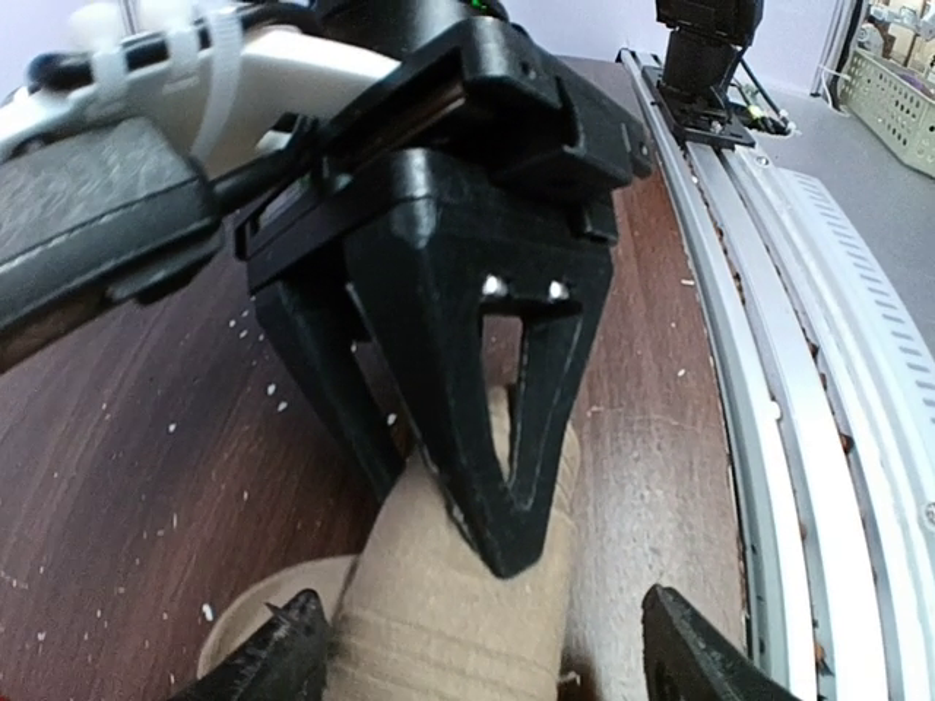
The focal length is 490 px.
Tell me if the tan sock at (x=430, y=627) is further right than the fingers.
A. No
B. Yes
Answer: A. No
